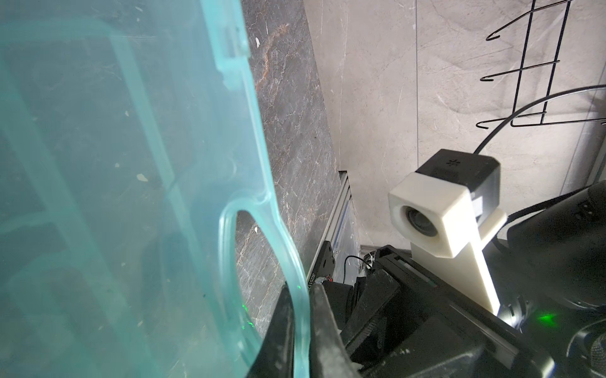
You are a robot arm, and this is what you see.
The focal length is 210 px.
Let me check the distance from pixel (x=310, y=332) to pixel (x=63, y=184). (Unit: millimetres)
134 millimetres
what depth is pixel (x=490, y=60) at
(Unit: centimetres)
38.1 centimetres
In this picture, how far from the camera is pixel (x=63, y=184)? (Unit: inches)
4.1 inches
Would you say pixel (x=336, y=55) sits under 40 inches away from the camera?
yep
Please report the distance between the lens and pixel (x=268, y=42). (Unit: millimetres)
265 millimetres
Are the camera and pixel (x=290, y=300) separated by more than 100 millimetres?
nope
